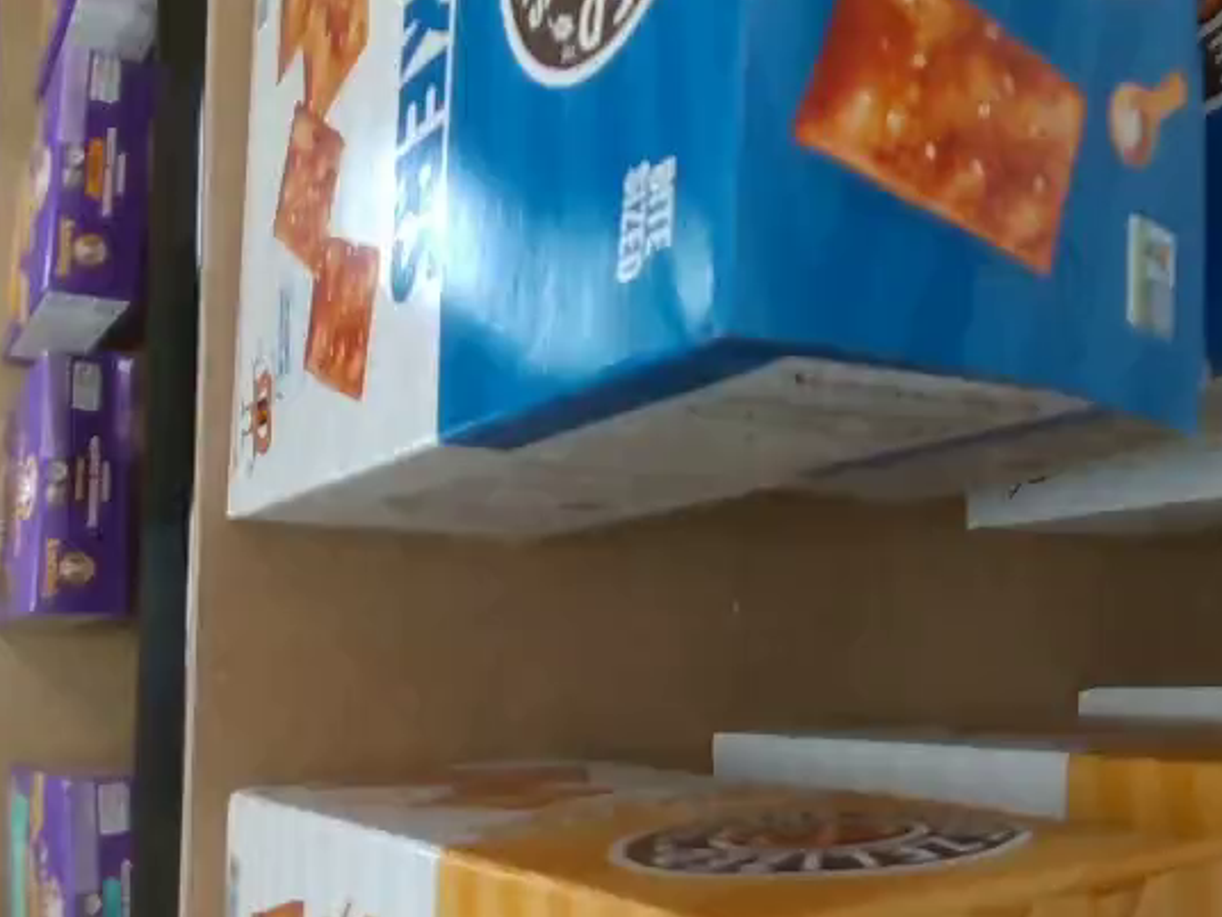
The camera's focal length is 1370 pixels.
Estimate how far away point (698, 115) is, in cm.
14.8
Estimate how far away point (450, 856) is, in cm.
19.6
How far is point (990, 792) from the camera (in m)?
0.282
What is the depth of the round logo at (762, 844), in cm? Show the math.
True span ≈ 5.3 cm
Edge pixels: (618, 844), (1020, 844)
Apparent span = 1020 - 618 = 402 px
Distance = focal length · true span / apparent span = 1370 · 5.3 / 402 = 18.1 cm
